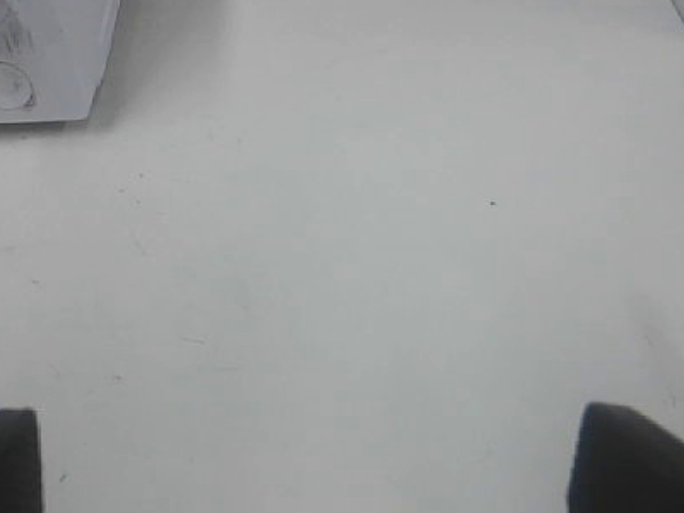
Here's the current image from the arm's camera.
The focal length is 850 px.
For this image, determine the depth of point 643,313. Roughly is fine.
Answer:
44 cm
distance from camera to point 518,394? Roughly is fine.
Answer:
41 cm
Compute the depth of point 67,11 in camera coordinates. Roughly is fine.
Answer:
48 cm
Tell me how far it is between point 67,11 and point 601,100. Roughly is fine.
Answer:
33 cm
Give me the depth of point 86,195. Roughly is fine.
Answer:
50 cm
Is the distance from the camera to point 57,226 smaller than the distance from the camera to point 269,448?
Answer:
No
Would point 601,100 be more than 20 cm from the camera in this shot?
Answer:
Yes
